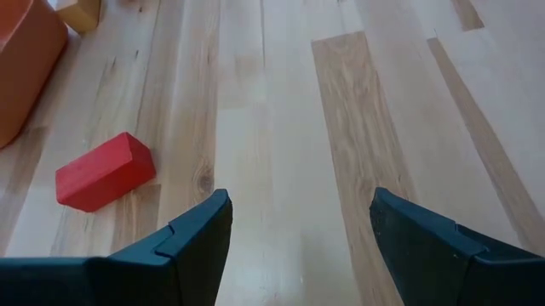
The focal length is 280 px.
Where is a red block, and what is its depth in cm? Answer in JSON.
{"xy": [106, 170], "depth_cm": 19.5}
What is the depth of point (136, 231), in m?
0.20
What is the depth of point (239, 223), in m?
0.19
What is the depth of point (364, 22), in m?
0.24
